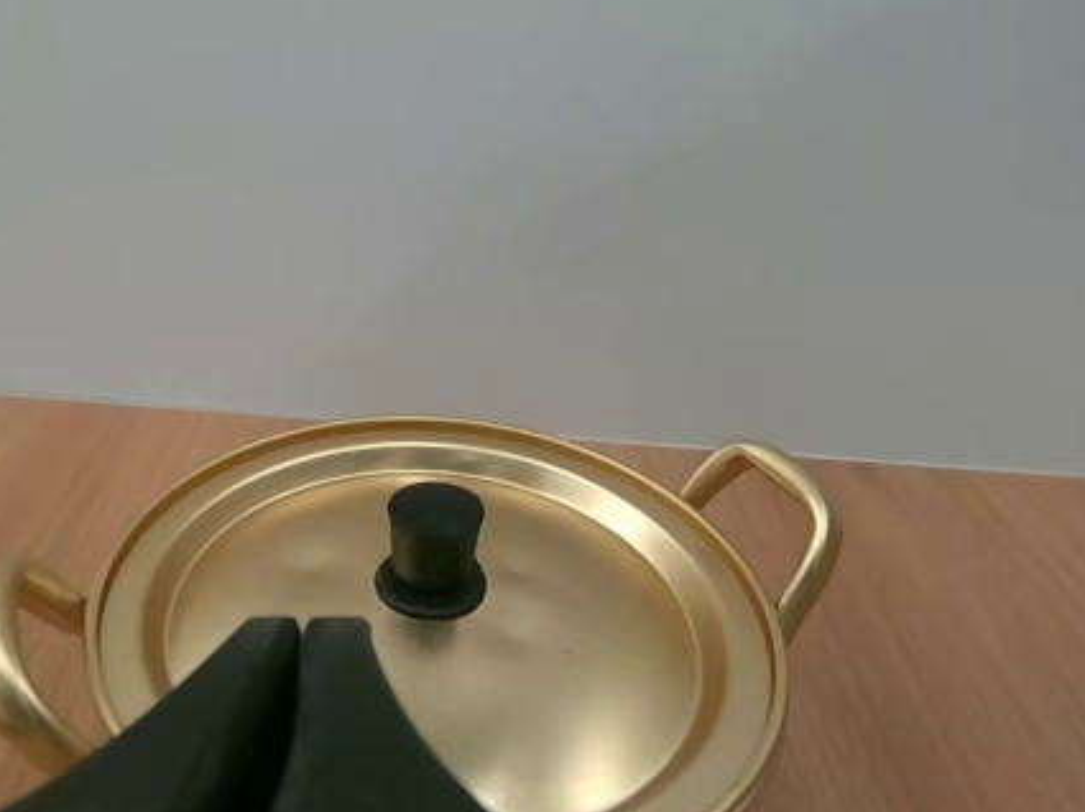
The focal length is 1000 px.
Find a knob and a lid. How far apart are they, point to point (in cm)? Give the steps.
Knob: at (435, 542), depth ≈ 21.2 cm
Lid: at (575, 667), depth ≈ 20.8 cm
Offset in the image plane ≈ 3.9 cm
Depth offset = 21.2 - 20.8 = 0.4 cm
Straight-line distance = √(offset in the image plane² + depth offset²) = √(3.9² + 0.4²) = 3.9 cm
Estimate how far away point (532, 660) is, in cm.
20.9
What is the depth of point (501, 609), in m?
0.222
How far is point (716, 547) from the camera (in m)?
0.249
